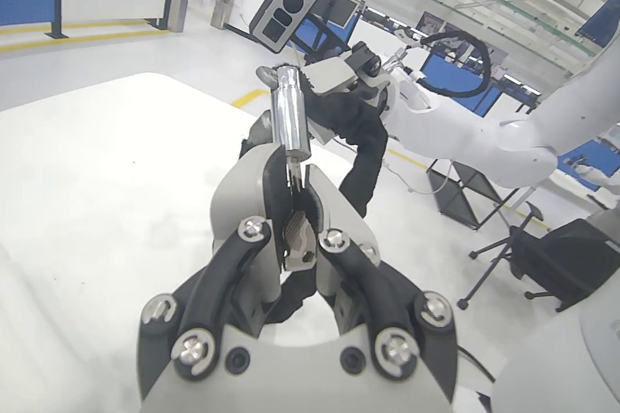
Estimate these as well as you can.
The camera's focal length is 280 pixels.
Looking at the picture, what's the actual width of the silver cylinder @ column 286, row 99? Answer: Around 1.7 cm
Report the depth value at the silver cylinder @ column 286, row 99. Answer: Around 14.0 cm
